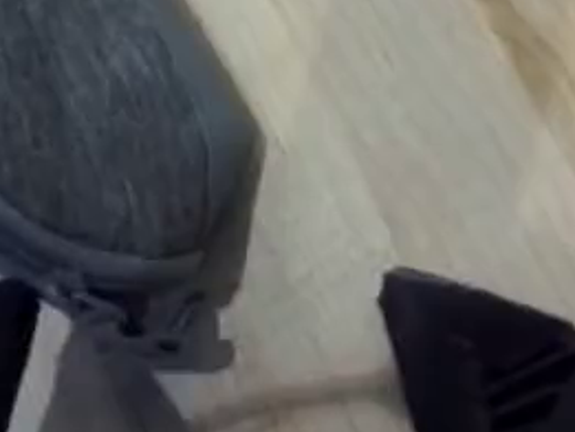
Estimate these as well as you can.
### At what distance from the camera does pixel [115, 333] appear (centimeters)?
18.3

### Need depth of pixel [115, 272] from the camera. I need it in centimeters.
17.4

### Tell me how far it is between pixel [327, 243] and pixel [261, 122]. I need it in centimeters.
3.8

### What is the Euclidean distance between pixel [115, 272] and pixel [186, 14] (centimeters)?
8.5

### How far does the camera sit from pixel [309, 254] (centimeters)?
21.7

